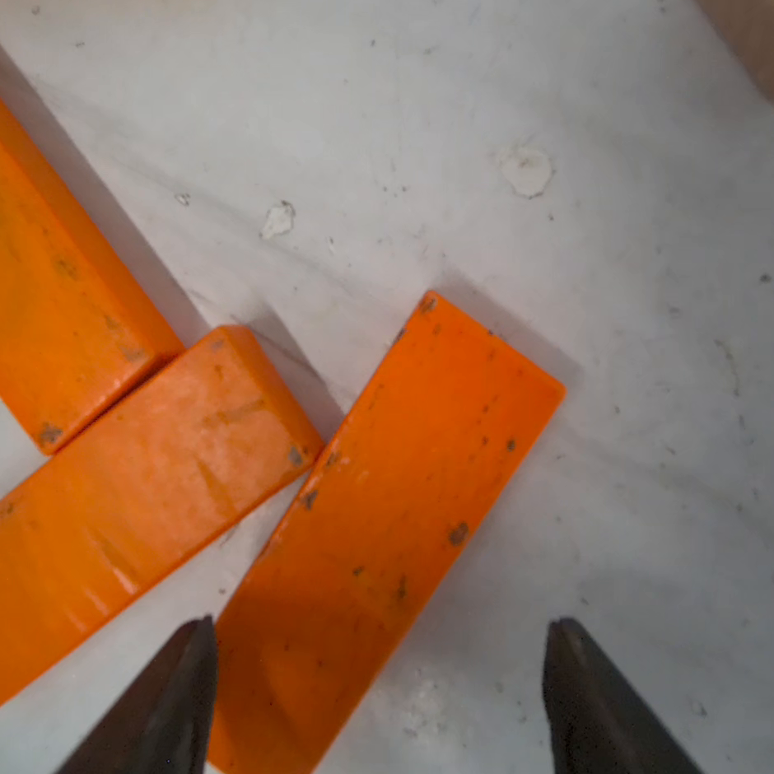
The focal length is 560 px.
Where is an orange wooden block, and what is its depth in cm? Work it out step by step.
Position in the image: (207, 440)
Endpoints: (43, 467), (141, 594)
Apparent size = √((141 - 43)² + (594 - 467)²) = 160 px
Physical size ≈ 2.7 cm
Distance from the camera = focal length × physical size / apparent size = 560 × 2.7 / 160 = 9.4 cm
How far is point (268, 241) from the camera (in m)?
0.107
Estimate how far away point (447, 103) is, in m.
0.103
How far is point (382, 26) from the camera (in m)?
0.103
